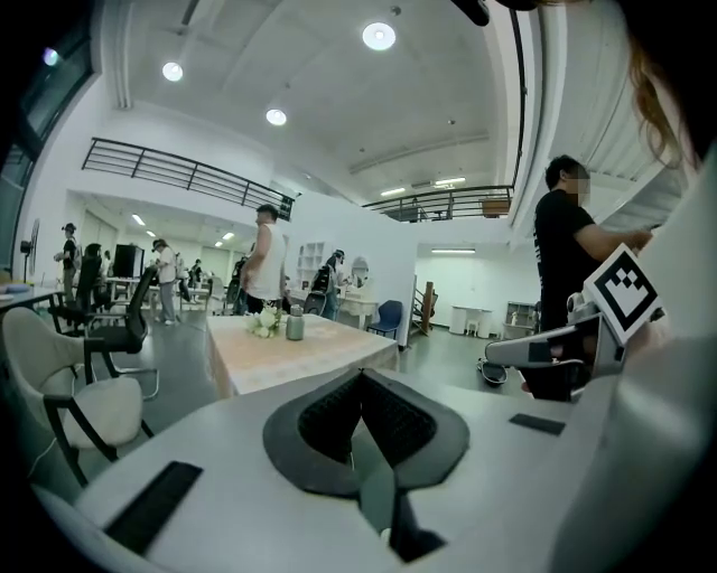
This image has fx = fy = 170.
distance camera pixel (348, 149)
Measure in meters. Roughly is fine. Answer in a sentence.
The depth is 5.4 m.

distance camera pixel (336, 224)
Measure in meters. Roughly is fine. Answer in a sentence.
The depth is 3.7 m.

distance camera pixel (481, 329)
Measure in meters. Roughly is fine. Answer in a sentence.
The depth is 3.8 m.

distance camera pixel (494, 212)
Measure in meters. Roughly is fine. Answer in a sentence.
The depth is 3.1 m.

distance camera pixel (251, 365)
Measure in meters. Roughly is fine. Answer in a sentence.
The depth is 0.4 m.

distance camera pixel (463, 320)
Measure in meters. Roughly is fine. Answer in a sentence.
The depth is 4.1 m.

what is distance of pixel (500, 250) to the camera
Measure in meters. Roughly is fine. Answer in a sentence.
I'd estimate 3.9 m.

